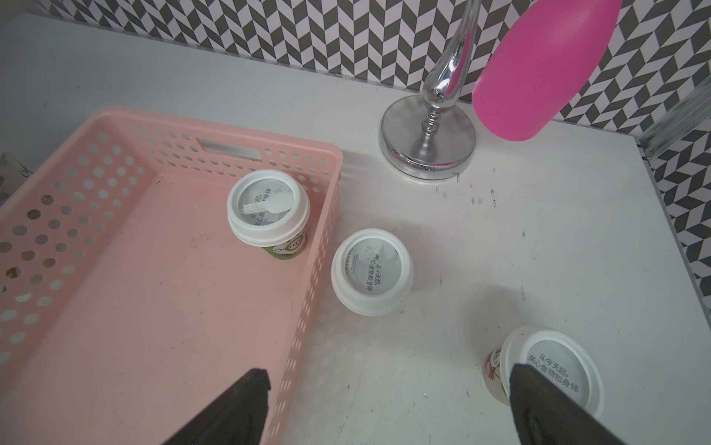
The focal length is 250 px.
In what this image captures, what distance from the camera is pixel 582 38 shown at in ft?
0.589

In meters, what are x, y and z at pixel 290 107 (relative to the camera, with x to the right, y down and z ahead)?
(-0.130, -0.189, 0.403)

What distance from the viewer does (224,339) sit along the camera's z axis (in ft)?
0.795

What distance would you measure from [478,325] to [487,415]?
0.078 meters

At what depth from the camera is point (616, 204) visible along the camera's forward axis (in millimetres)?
372

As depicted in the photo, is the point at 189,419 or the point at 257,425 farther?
the point at 189,419

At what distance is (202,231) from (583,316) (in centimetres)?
45.6

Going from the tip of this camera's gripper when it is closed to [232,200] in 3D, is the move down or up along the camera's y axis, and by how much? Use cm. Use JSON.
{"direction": "up", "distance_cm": 7.7}

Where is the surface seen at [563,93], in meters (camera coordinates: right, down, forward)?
(0.162, -0.109, 0.209)

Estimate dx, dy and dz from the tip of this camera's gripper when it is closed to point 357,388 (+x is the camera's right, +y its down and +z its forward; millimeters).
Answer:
(-17, 88, 143)

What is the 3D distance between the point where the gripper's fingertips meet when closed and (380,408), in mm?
171

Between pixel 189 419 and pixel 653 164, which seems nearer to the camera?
pixel 189 419

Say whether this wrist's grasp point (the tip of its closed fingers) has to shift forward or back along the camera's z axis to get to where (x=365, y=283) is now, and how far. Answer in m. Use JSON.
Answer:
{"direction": "forward", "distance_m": 0.115}

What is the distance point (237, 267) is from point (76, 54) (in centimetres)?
48.0

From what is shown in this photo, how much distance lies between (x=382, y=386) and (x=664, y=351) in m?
0.325

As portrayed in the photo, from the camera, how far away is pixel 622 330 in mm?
288

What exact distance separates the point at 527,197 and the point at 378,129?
0.779 feet

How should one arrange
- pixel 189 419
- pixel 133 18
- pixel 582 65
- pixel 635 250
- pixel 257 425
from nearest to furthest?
1. pixel 257 425
2. pixel 582 65
3. pixel 189 419
4. pixel 635 250
5. pixel 133 18

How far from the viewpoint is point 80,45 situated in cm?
42.4

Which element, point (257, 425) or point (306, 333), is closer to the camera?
point (257, 425)

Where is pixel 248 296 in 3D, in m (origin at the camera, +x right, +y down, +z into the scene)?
(-0.129, 0.064, 0.262)

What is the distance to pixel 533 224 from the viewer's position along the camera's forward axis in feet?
1.121

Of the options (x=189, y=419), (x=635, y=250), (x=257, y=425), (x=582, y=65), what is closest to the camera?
(x=257, y=425)

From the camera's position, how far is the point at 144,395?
21.8 cm

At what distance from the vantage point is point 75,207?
0.806 feet

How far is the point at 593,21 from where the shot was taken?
173 millimetres

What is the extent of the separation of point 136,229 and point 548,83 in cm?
43.6
